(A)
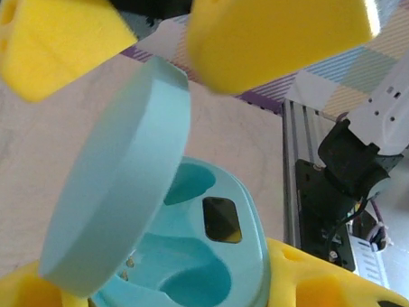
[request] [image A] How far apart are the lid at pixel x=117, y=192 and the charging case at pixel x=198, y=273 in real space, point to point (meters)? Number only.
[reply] 0.033
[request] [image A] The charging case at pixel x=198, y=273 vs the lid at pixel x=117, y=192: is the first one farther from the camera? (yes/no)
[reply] Yes
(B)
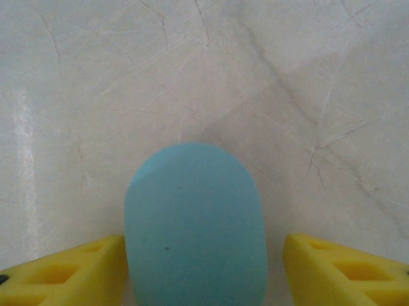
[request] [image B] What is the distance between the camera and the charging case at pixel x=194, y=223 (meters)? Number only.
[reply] 0.074
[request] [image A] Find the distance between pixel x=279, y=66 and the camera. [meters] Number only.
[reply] 0.070
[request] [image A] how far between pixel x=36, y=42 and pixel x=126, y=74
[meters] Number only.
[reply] 0.564
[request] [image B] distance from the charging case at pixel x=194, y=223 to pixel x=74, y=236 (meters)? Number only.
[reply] 0.052
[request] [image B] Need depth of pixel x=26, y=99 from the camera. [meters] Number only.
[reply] 0.094
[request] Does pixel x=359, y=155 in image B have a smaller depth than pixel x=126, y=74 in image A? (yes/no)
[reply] Yes
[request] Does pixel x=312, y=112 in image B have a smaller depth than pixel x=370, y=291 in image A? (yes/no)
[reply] No
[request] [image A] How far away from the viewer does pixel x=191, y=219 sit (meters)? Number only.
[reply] 0.083
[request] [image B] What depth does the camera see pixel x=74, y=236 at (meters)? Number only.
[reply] 0.095
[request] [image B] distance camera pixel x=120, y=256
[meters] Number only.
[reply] 0.086
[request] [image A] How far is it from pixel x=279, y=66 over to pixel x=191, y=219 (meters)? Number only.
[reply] 0.039
